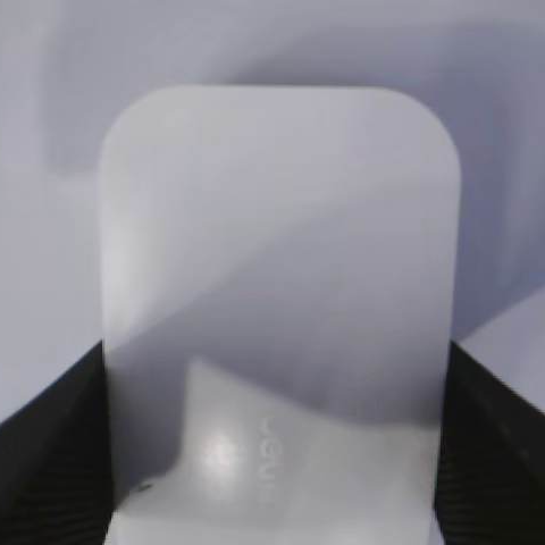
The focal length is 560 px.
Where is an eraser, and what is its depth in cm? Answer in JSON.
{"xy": [275, 251], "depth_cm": 9.6}
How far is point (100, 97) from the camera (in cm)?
12.8
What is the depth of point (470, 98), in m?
0.131
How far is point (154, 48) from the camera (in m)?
0.125
